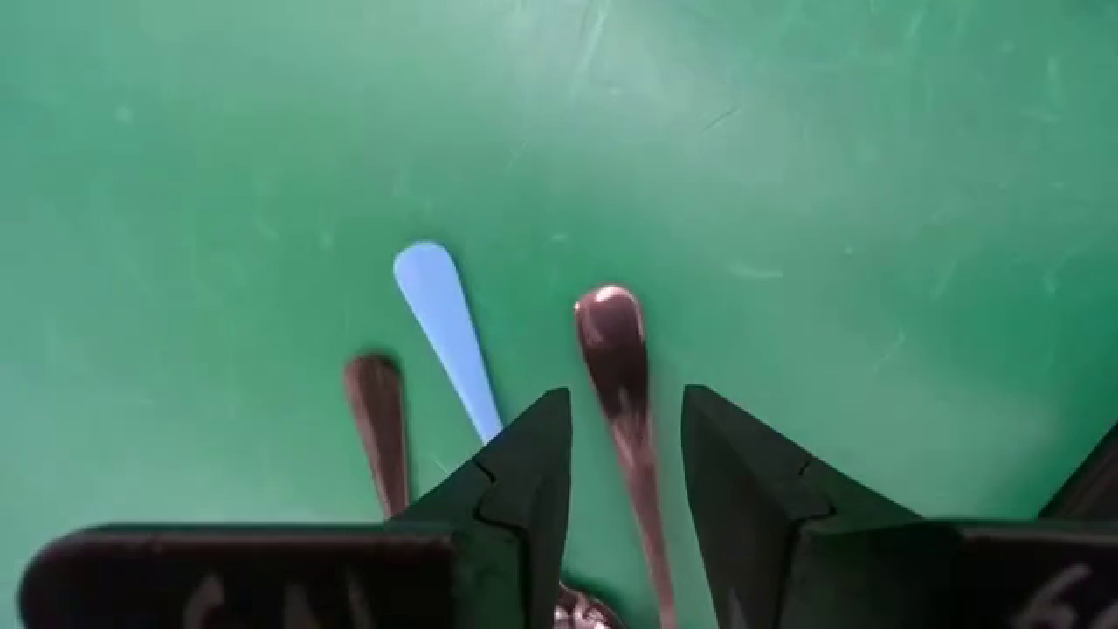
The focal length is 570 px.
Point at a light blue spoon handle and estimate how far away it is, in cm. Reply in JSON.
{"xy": [425, 271], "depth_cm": 18.1}
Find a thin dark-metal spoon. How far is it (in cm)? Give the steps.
Pixel: (607, 308)
Opposite edges: (603, 288), (653, 589)
Span in the image = √((653 - 603)² + (589 - 288)²) = 305 px
True span ≈ 10.5 cm
Distance from the camera = focal length × true span / span in the image = 570 × 10.5 / 305 = 19.6 cm
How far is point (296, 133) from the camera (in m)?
0.177
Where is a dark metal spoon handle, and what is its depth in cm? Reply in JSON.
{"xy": [374, 395], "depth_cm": 18.5}
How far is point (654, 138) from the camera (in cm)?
17.4
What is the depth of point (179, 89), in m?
0.176
